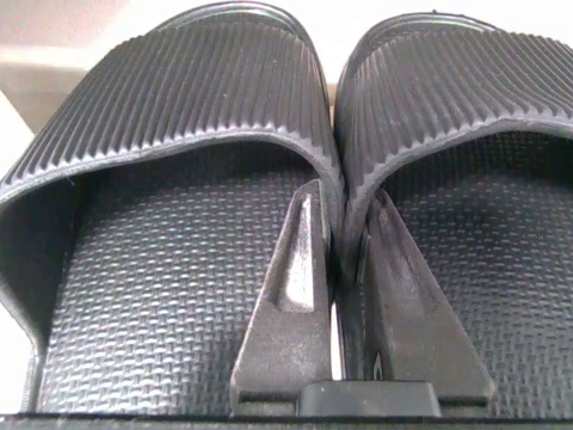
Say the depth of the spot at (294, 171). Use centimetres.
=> About 22.7 cm
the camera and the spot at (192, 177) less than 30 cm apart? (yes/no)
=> Yes
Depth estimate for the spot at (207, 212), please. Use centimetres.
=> About 22.3 cm
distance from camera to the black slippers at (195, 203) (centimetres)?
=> About 22.3 cm
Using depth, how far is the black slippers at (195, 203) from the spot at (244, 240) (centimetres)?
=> About 3.5 cm
